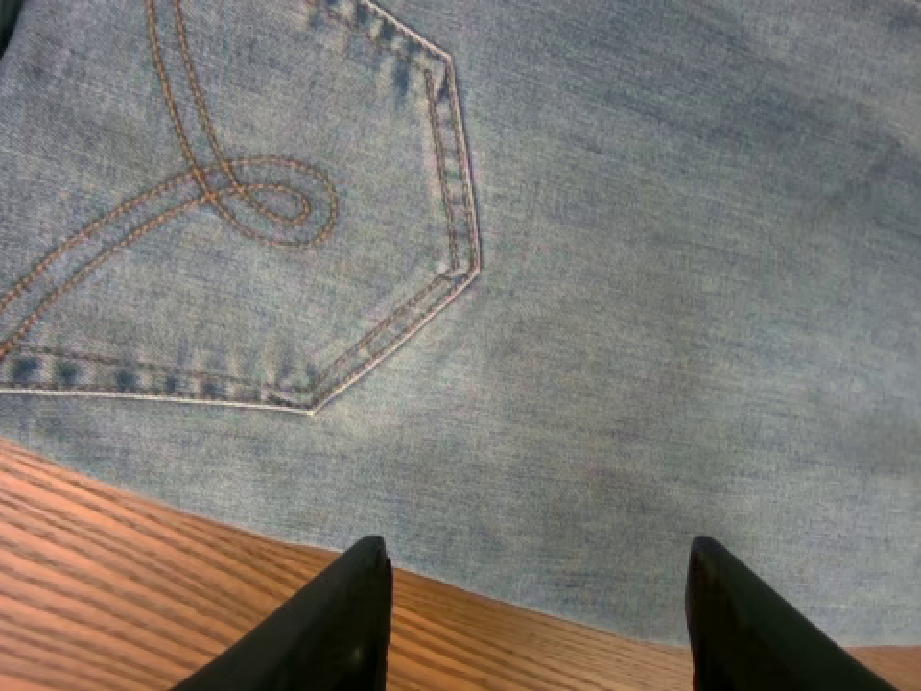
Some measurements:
For alignment with the stitched back pocket at [219, 231], the direction of travel is left.
The gripper-frame vertical offset from the gripper line to the stitched back pocket at [219, 231] comes out to 2.3 centimetres up.
The stitched back pocket at [219, 231] lies ahead of the gripper tips, along the gripper axis, by 10.8 centimetres.
